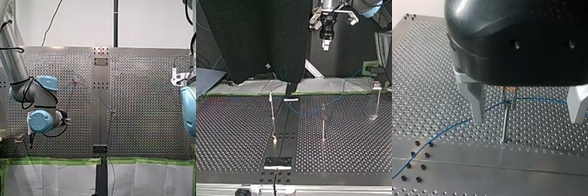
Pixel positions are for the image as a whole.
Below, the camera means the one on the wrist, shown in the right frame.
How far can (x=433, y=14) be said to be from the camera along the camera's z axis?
1.578 metres

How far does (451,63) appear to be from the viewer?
2.758ft

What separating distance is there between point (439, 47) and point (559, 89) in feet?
1.476

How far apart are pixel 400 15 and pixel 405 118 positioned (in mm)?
1169

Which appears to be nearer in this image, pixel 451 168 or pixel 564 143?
pixel 451 168

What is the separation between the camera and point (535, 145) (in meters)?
0.591

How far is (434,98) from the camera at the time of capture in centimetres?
70.6

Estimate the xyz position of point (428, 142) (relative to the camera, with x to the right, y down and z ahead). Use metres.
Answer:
(-0.143, 0.104, 0.588)

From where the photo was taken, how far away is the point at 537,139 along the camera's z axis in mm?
607

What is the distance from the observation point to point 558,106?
2.299 feet

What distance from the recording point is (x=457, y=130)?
619 mm

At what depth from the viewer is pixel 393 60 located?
0.834 meters

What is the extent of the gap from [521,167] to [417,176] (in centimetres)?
22.1

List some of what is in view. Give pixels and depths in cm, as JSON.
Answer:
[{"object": "tabletop", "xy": [394, 82], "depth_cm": 75.2}, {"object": "post", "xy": [505, 120], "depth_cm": 55.3}]

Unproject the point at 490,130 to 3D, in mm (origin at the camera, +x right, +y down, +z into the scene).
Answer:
(1, 81, 624)

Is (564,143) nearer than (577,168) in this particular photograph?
No

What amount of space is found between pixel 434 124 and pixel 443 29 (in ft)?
1.708

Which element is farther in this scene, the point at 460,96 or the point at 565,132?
the point at 460,96
